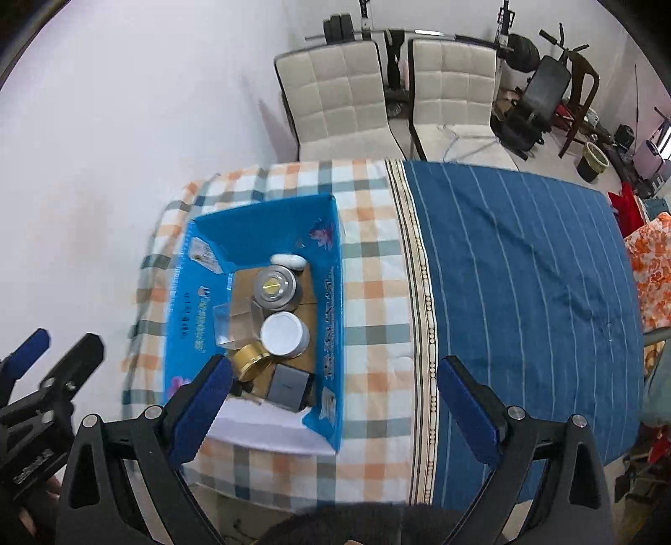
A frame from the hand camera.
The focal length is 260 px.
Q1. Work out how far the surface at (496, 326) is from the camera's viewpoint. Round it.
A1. 35 cm.

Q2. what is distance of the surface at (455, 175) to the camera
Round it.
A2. 45 cm.

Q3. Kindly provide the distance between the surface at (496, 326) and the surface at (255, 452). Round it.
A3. 44 cm.

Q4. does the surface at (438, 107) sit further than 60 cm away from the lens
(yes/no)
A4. Yes.

